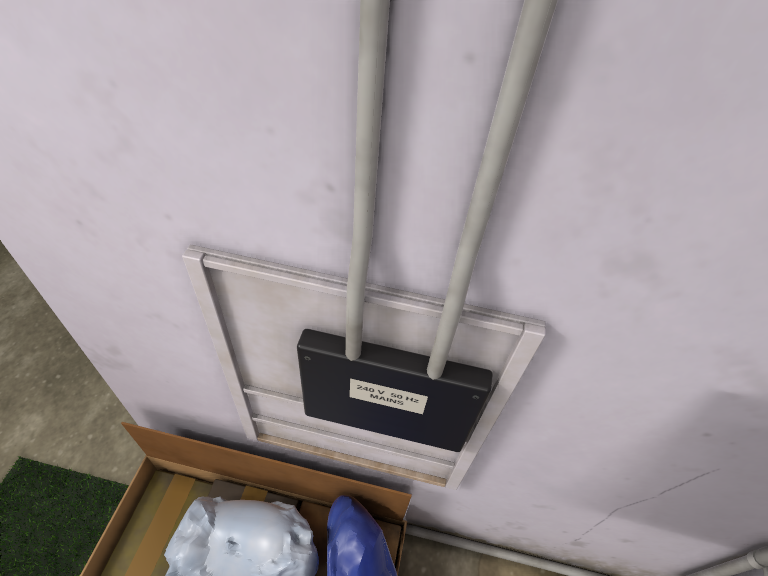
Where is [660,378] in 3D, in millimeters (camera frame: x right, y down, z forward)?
(309, 101, 549)

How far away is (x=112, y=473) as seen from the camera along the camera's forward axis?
47.33 inches

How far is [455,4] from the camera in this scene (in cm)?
31.1

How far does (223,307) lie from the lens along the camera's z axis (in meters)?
0.622

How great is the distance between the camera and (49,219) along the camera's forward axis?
0.576 metres

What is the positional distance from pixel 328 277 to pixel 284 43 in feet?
0.802

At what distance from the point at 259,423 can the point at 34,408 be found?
80.8 cm

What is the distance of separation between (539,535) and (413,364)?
2.250 feet

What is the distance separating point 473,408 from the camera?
0.610m

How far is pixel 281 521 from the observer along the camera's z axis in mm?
876

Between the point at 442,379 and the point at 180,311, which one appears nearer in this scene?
the point at 442,379

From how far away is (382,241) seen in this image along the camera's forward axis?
0.483 m

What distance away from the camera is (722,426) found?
593 millimetres

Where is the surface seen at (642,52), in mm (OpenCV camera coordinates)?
(162, -148, 308)

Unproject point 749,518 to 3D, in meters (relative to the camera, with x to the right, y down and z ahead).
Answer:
(0.567, 0.357, 0.761)

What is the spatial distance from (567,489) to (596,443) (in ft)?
0.605

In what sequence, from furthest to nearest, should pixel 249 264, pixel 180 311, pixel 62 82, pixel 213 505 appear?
pixel 213 505
pixel 180 311
pixel 249 264
pixel 62 82

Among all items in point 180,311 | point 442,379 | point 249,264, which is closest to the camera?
point 249,264

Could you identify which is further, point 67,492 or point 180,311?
point 67,492

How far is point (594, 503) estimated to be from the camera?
0.848 metres

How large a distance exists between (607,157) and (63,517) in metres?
1.338

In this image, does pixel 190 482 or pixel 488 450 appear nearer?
pixel 488 450

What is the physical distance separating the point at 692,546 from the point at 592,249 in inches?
30.86
